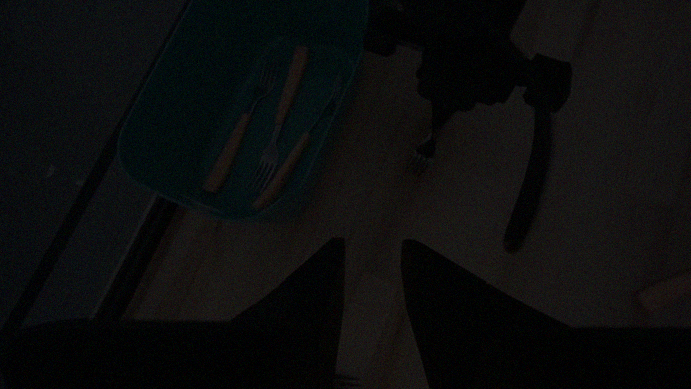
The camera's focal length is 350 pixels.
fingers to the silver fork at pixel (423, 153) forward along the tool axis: 303 mm
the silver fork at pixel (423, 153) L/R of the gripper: Right
